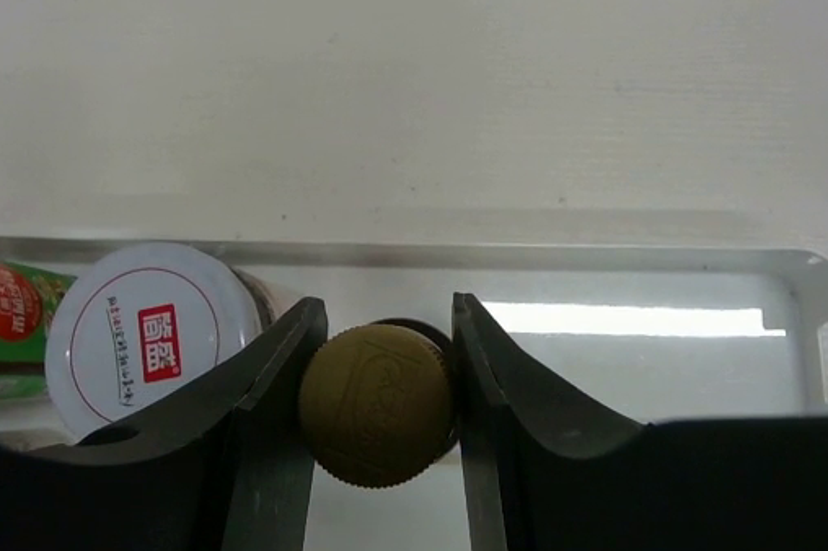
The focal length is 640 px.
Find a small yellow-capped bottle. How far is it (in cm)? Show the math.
Position in the image: (377, 405)
Opposite edges: (373, 324), (380, 488)
Apparent size = √((380 - 373)² + (488 - 324)²) = 164 px
Actual size ≈ 2.8 cm
Depth = focal length · actual size / apparent size = 640 · 2.8 / 164 = 10.9 cm
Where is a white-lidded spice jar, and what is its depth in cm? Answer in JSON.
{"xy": [142, 341], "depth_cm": 17.9}
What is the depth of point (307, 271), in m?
0.278
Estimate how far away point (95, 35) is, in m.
0.324
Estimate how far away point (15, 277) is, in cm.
22.5
